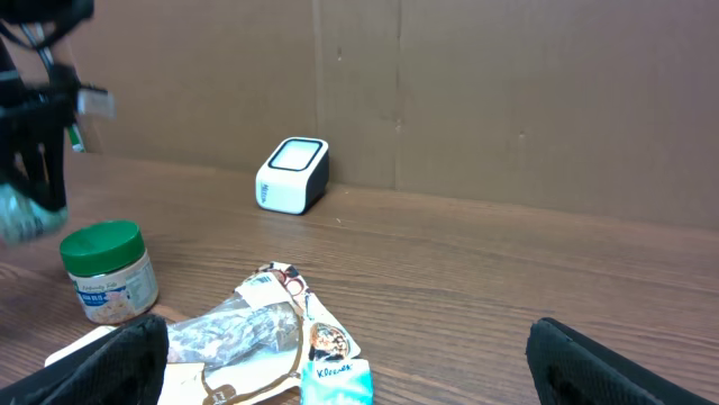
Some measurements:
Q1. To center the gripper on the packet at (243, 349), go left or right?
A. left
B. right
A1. A

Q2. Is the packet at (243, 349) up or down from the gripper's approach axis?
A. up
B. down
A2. B

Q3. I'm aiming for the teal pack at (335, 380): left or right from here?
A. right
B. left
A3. B

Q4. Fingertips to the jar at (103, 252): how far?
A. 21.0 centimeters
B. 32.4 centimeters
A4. B

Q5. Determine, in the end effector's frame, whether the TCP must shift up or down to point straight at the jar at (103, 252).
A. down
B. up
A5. A

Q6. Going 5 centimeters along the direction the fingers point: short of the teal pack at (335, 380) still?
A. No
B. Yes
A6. B

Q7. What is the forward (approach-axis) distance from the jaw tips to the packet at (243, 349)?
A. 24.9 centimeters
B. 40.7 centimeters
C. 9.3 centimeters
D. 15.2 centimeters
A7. D

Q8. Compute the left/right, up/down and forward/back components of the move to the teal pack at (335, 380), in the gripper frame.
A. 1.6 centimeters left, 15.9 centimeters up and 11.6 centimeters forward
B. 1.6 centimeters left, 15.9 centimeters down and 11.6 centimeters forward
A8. B

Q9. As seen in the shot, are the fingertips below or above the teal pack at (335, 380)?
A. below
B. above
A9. B

